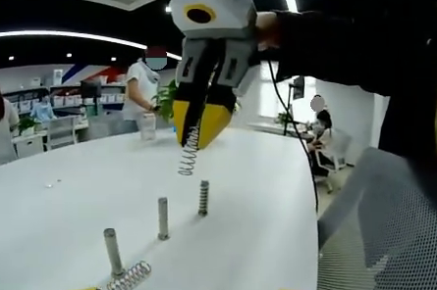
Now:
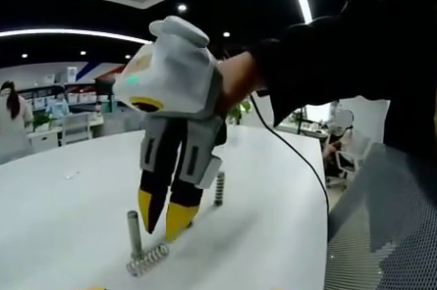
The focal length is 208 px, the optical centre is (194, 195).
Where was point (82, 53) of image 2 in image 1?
[69, 55]
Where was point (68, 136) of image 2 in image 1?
[53, 140]
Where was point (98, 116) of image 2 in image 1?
[83, 119]
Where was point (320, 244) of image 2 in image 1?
[312, 251]
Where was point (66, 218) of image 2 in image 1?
[47, 232]
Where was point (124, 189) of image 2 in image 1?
[106, 199]
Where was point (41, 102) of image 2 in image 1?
[27, 105]
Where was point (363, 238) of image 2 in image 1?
[355, 247]
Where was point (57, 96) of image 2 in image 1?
[42, 99]
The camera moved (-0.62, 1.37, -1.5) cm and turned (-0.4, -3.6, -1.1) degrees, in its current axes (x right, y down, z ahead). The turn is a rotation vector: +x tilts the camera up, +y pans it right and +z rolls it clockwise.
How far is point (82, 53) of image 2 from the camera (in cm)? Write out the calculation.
In image 1: (69, 55)
Lens distortion: too large to triangulate
Depth ~ 393.9 cm
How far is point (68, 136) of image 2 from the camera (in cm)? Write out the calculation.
In image 1: (53, 140)
Lens distortion: too large to triangulate
Depth ~ 255.6 cm
